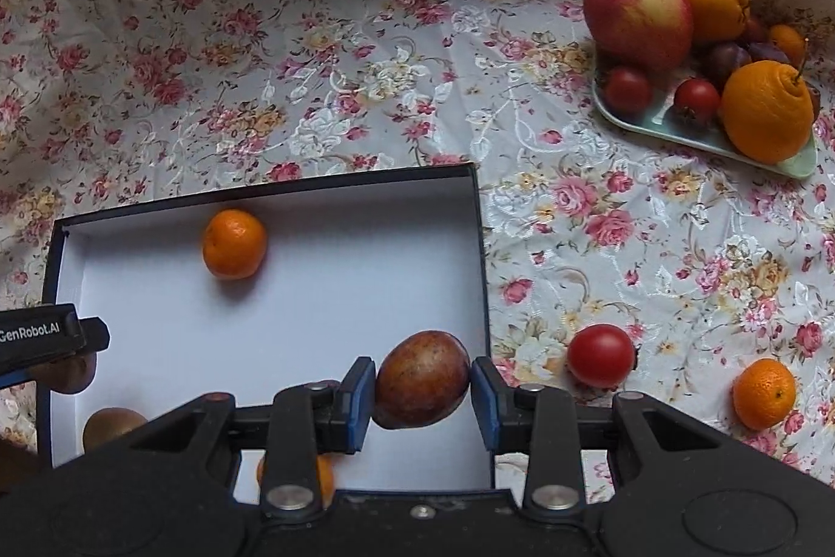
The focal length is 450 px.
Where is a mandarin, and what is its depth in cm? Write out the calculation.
Location: (236, 240)
Edges: (231, 279), (237, 208)
Span in the image = sqrt((237 - 231)**2 + (279 - 208)**2) = 71 px
Physical span ~ 4.1 cm
Depth = focal length * physical span / span in the image = 450 * 4.1 / 71 = 26.0 cm
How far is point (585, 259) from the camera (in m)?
0.249
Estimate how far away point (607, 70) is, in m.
0.272
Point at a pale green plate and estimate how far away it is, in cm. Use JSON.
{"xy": [657, 122], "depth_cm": 26.4}
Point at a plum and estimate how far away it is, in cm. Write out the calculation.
Location: (421, 382)
Edges: (418, 426), (424, 331)
Span in the image = sqrt((424 - 418)**2 + (426 - 331)**2) = 95 px
Physical span ~ 2.8 cm
Depth = focal length * physical span / span in the image = 450 * 2.8 / 95 = 13.3 cm
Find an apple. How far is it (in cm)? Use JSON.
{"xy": [637, 13], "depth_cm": 22.1}
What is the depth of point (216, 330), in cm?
26.3
